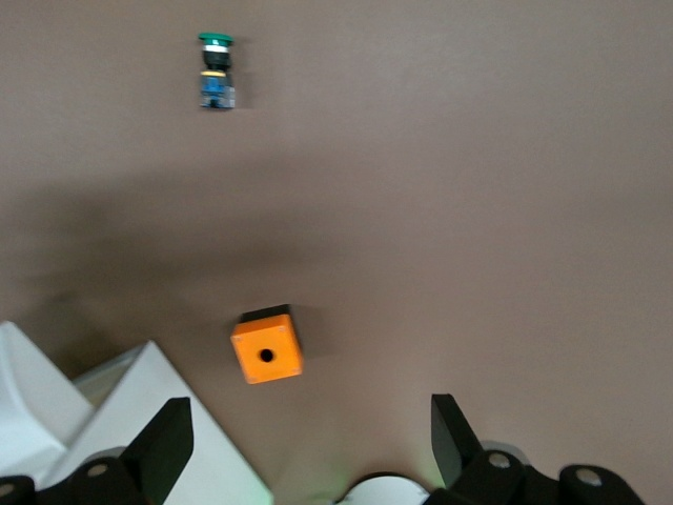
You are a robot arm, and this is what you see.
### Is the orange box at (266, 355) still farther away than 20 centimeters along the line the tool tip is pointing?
Yes.

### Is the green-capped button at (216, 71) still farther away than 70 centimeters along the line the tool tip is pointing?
No.

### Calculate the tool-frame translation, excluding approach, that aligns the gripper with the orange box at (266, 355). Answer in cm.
left by 8.4, down by 12.2

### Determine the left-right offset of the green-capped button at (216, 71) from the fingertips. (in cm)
left by 12.4

